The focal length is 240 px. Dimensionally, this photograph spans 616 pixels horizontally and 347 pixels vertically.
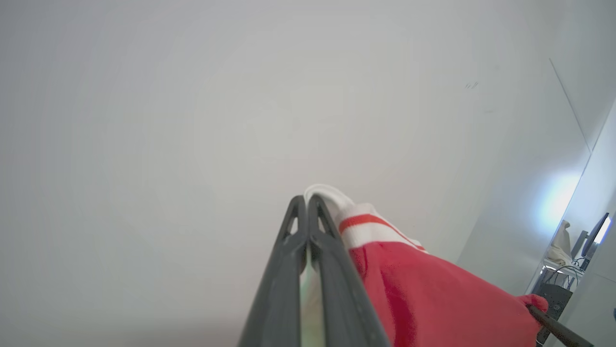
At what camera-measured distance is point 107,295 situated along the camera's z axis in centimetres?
24.3

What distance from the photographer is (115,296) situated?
24.6 cm

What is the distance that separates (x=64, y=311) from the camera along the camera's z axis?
22.8 centimetres

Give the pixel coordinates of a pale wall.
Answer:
(192, 97)

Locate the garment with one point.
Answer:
[432,288]

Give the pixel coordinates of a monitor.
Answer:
(597, 229)
